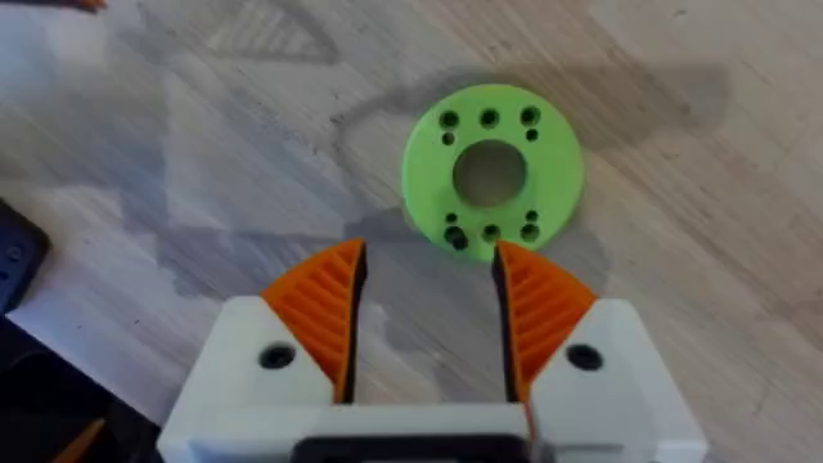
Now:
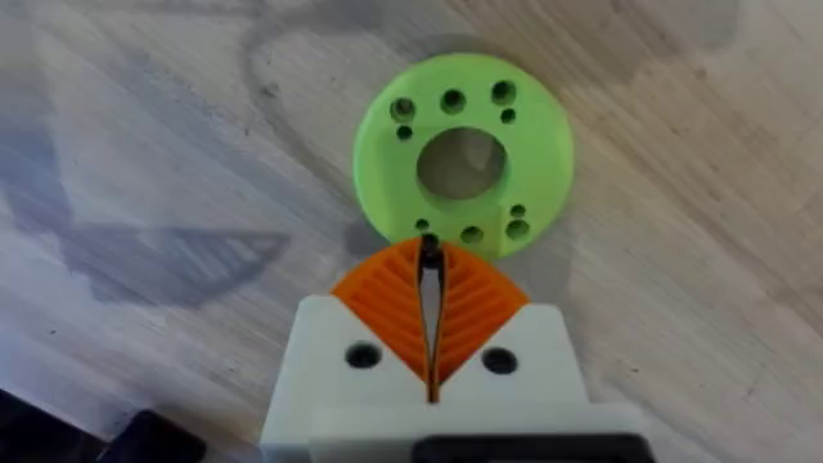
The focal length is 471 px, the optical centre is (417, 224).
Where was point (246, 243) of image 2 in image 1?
[303, 246]
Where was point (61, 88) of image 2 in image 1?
[177, 115]
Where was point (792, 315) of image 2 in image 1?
[791, 330]
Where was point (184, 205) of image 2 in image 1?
[259, 211]
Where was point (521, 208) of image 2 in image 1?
[534, 214]
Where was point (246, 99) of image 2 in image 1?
[317, 126]
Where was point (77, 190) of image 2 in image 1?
[176, 197]
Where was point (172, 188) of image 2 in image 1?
[251, 197]
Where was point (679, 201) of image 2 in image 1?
[675, 218]
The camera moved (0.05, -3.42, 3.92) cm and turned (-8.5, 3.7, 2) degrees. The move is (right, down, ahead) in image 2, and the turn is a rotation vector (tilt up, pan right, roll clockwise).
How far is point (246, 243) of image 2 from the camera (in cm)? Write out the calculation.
Same point in image 1: (303, 246)
Lens distortion: small
With the camera's turn undone = (303, 246) rotated by (8.5, -3.7, -2) degrees = (269, 180)
Disparity in y = 180 - 243 = -63 px
Pixels from centre = 180 - 224 = -44 px
Depth = (focal length · move down - pixels from centre · move ahead) / disparity = (471 · (-3.42) - (-44) · 3.92) / (-63) = (-1610.82 - (-172.48)) / (-63) = -1438.34 / (-63) = 22.8 cm
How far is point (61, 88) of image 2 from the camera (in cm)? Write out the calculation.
Same point in image 1: (177, 115)
Lens distortion: small
With the camera's turn undone = (177, 115) rotated by (8.5, -3.7, -2) degrees = (119, 42)
Disparity in x = 119 - 61 = 58 px
Pixels from centre = 119 - 417 = -298 px
Depth = (focal length · move right - pixels from centre · move ahead) / disparity = (471 · 0.05 - (-298) · 3.92) / 58 = (23.55 - (-1168.16)) / 58 = 1191.71 / 58 = 20.5 cm
